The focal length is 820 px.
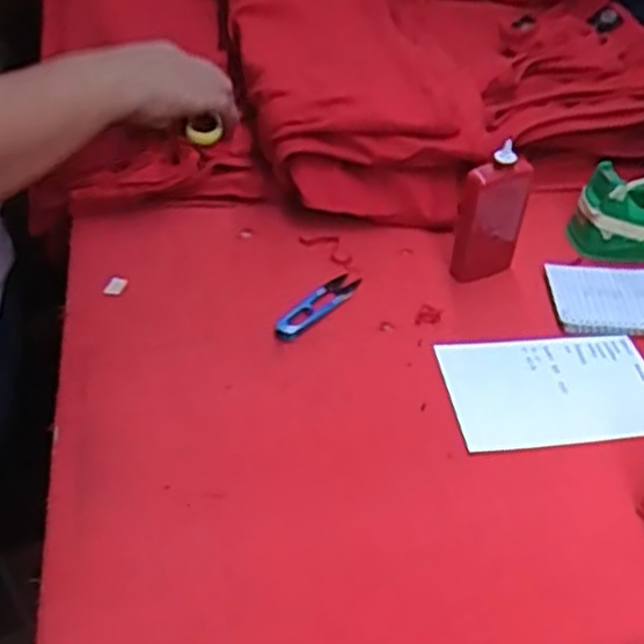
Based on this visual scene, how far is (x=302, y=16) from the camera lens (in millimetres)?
899

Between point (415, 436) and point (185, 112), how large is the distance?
0.370m

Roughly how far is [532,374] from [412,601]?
22.4 cm

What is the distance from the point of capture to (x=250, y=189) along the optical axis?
784mm

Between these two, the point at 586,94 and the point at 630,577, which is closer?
the point at 630,577

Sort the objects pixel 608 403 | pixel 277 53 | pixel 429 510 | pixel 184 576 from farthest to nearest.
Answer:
pixel 277 53, pixel 608 403, pixel 429 510, pixel 184 576

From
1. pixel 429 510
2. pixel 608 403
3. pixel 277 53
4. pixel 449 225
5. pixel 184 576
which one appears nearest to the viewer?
pixel 184 576

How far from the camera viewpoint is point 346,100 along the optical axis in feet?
2.448

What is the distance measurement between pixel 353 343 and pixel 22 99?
12.08 inches

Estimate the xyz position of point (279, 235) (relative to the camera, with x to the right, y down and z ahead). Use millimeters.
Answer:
(-38, -76, 743)

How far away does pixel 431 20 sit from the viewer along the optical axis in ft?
3.184

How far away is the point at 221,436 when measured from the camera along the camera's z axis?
571 mm

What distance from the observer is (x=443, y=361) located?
2.081 feet

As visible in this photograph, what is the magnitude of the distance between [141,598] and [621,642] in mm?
285

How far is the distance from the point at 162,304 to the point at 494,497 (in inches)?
12.09

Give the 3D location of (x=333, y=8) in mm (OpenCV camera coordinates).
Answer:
(13, -343, 942)

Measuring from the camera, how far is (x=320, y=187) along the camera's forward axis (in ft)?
2.457

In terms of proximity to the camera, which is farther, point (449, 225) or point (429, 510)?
point (449, 225)

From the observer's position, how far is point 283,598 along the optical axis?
1.572 ft

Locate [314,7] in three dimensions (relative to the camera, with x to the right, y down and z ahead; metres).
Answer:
(-0.008, -0.336, 0.918)

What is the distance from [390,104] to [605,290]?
0.250m

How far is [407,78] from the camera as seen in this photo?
0.795m
